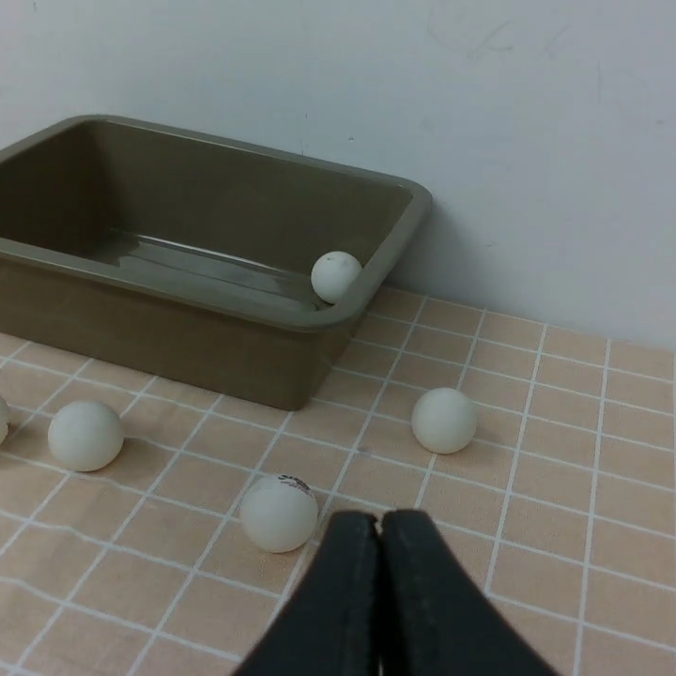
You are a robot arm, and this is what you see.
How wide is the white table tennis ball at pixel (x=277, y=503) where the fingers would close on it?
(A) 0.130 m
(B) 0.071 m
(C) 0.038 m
C

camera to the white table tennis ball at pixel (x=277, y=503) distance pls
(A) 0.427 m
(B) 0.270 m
A

